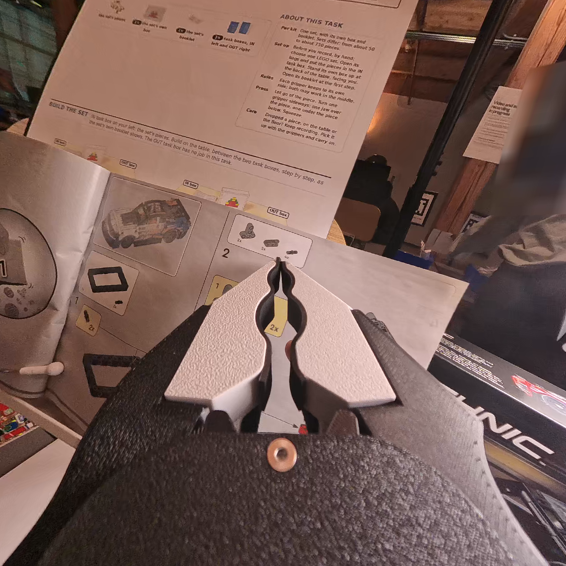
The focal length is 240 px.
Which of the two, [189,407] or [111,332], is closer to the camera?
[189,407]

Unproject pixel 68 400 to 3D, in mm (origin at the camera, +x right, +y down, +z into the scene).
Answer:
(-168, 92, 191)

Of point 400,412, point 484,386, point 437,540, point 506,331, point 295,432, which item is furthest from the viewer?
point 506,331

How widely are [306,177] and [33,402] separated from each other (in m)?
0.27

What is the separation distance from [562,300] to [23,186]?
18.35 inches

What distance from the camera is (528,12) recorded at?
234.2 centimetres

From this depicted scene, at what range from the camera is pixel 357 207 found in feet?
4.04

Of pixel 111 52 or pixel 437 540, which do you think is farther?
pixel 111 52

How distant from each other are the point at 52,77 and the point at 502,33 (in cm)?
443.2

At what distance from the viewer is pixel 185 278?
0.564 feet

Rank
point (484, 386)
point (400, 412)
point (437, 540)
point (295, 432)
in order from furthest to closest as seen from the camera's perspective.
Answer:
point (484, 386)
point (295, 432)
point (400, 412)
point (437, 540)

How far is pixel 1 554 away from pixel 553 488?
47.4 cm

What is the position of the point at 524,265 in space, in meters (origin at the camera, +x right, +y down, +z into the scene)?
(0.256, -0.019, 0.259)

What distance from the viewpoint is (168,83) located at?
197 millimetres

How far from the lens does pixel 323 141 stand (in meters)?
0.17

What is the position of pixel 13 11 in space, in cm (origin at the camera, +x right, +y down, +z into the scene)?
(-443.6, -446.8, 404.1)

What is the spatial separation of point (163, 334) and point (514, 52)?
4.88 m

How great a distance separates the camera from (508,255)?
0.916 feet

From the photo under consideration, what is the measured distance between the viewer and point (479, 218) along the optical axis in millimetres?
2290

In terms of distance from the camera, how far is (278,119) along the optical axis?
0.18 metres

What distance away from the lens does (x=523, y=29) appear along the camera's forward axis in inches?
99.25

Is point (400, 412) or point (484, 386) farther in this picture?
point (484, 386)

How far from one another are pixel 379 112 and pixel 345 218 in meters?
5.02
